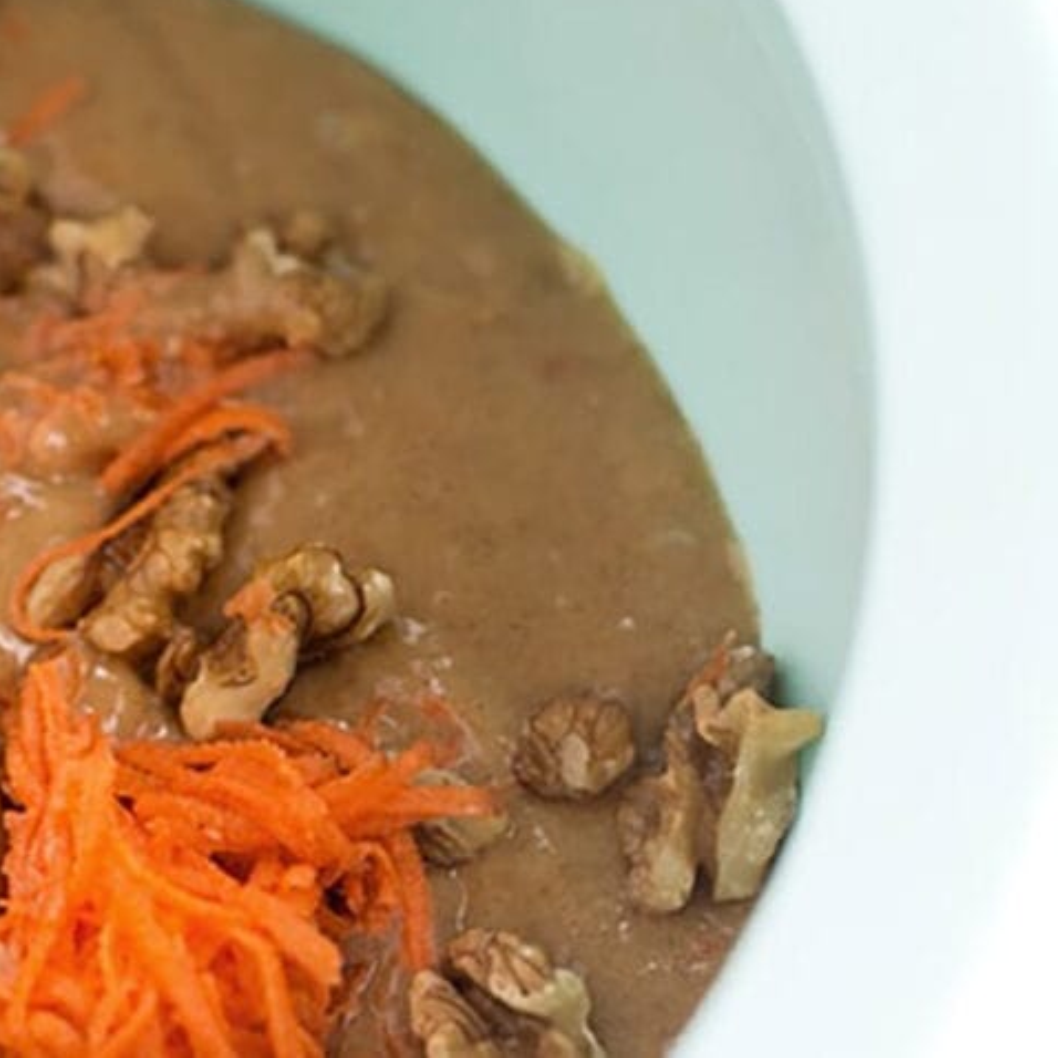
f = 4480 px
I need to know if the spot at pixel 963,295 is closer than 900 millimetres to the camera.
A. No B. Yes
B
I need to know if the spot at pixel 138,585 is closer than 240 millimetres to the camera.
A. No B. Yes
A
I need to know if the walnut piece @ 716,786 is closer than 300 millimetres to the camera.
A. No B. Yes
A
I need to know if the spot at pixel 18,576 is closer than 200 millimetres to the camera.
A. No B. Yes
A
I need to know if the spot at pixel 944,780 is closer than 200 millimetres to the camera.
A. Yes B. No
B
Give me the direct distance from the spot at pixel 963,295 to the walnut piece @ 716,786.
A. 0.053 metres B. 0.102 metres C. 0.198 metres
A
